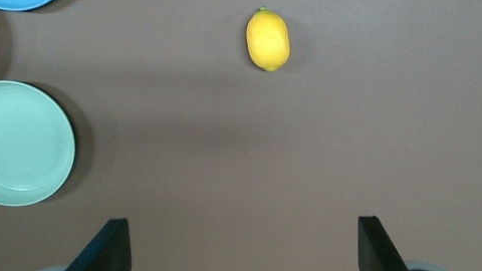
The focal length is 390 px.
Hey, is the lemon within 90 cm of your fingertips right now?
Answer:
Yep
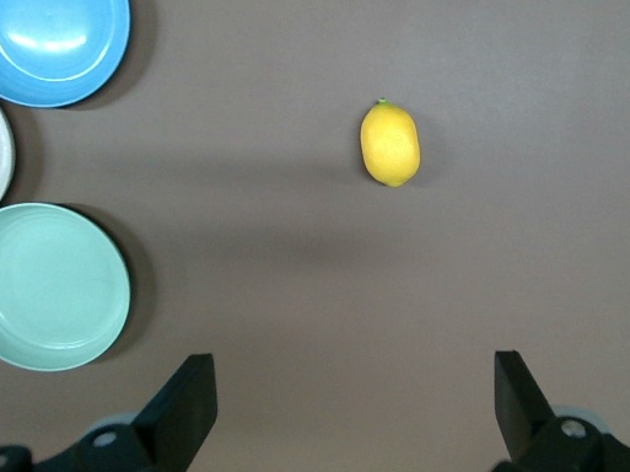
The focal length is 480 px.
Hey, is the lemon within 20 cm of your fingertips right now?
Answer:
Nope
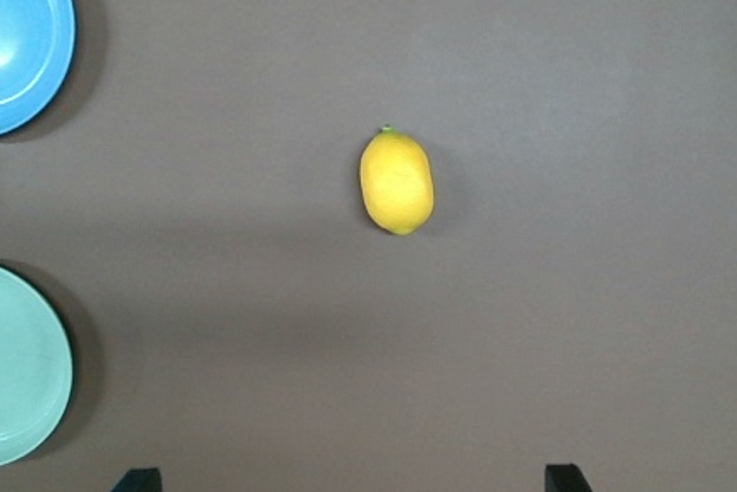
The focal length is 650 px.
Hey, is the lemon within 22 cm of your fingertips right now?
Answer:
Nope
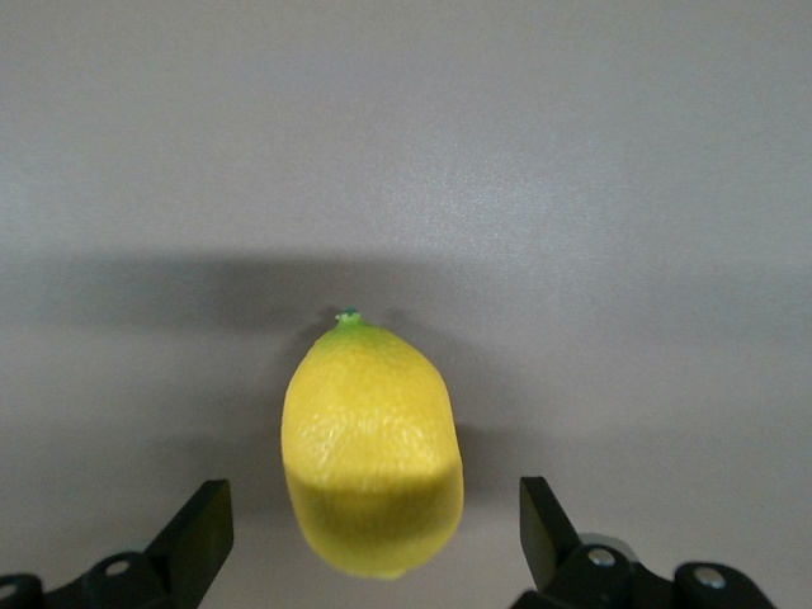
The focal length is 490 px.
Hey, is the lemon within 1.1 cm of your fingertips right now?
Answer:
Nope
